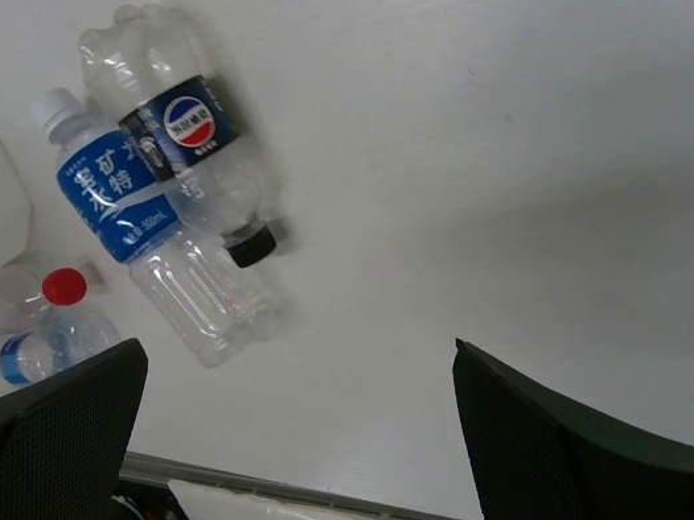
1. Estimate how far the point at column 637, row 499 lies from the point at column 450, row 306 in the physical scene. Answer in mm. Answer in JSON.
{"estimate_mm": 268}
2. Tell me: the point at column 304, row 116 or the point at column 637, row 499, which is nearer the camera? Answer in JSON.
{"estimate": "point at column 637, row 499"}
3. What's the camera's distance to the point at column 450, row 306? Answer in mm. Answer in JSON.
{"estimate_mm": 329}
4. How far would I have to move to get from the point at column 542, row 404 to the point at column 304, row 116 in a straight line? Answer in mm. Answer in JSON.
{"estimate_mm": 245}
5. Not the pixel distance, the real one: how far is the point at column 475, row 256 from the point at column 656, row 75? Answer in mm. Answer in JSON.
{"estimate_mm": 122}
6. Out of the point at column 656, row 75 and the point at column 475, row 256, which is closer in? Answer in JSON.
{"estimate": "point at column 656, row 75"}
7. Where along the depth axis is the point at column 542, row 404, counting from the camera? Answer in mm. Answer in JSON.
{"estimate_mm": 95}
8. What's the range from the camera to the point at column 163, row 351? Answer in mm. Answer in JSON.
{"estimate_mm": 480}
